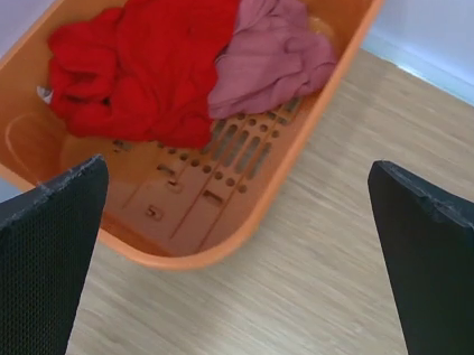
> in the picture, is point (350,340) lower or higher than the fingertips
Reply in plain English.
Point (350,340) is lower in the picture.
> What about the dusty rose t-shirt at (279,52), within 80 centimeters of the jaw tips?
Yep
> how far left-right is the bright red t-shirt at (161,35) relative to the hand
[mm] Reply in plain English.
For the fingers to line up with the bright red t-shirt at (161,35), the hand should shift 96 millimeters left.
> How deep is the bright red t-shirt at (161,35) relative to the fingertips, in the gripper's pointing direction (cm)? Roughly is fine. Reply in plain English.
The approach-axis offset between the TCP and the bright red t-shirt at (161,35) is 31 centimeters.
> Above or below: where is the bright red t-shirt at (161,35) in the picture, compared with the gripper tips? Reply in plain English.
The bright red t-shirt at (161,35) appears above the gripper tips in the picture.
